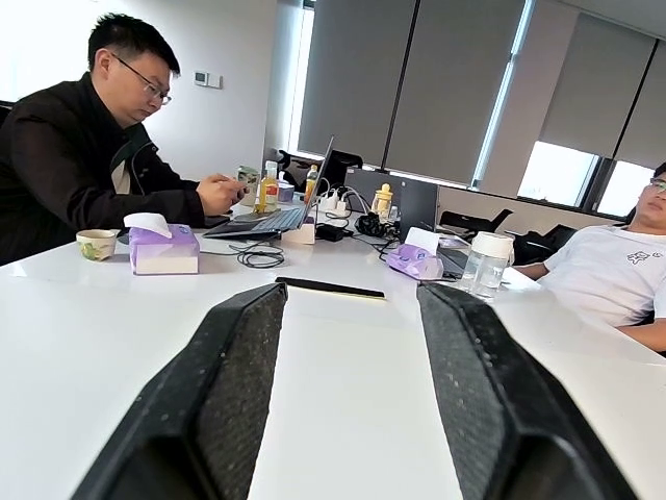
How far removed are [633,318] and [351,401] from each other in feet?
3.592

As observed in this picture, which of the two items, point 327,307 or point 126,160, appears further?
point 126,160

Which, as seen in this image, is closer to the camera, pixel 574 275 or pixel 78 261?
pixel 78 261

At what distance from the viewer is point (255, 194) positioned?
1.131m

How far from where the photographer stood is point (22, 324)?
1.152ft

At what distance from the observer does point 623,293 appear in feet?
3.226

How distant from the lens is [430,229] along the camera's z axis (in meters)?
0.813

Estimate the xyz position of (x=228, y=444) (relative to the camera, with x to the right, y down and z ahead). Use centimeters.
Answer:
(-2.2, 3.3, 6.0)

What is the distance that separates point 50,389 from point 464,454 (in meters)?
0.364

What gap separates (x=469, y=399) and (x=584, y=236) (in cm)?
141.1

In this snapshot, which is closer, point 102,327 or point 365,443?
point 365,443

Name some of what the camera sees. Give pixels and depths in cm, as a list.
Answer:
- purple tissue box [164,250]: 53.0 cm

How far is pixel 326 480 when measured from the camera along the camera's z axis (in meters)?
0.252

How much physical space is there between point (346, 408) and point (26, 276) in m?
0.488

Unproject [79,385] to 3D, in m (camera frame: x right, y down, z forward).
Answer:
(-0.243, 0.106, 0.290)

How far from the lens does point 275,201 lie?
44.09 inches

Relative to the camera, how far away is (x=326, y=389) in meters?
0.349

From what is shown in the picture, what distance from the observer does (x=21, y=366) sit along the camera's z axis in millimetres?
296
